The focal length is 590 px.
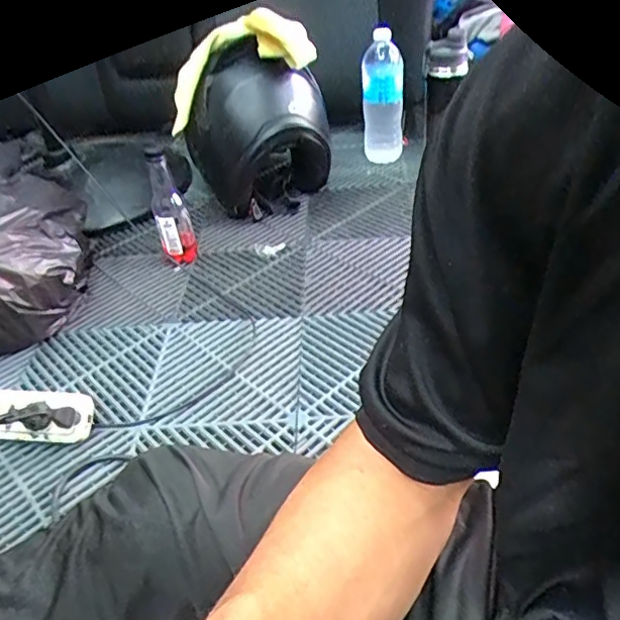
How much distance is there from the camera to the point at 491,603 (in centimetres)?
38.6

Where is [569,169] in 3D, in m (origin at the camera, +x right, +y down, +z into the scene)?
(0.104, -0.056, 0.235)

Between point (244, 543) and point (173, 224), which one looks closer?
point (244, 543)

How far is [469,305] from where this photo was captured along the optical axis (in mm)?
288

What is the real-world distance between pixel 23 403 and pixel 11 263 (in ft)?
0.667

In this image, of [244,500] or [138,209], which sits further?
[138,209]

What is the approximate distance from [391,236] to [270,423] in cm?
43.7

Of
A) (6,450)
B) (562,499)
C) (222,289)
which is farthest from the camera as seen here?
(222,289)

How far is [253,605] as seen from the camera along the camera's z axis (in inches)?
10.67

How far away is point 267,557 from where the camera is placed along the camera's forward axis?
11.79 inches

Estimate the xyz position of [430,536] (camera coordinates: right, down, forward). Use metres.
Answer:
(0.070, 0.132, 0.340)

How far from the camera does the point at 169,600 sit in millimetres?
439

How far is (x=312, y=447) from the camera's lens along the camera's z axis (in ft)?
2.221

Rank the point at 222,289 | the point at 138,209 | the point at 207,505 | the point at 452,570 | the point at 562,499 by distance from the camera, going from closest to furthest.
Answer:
the point at 562,499 → the point at 452,570 → the point at 207,505 → the point at 222,289 → the point at 138,209

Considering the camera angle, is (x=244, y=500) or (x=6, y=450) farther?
(x=6, y=450)

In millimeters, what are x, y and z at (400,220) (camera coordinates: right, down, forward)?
(161, -159, 1045)

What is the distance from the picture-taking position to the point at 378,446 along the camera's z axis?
35.2 cm

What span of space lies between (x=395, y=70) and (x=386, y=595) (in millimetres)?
1023

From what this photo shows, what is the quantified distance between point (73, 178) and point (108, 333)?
0.427 metres

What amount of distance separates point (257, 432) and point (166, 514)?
0.270 meters

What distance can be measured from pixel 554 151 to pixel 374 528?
209 mm

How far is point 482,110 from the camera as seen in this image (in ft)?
0.873

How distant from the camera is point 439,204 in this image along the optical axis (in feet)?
0.946
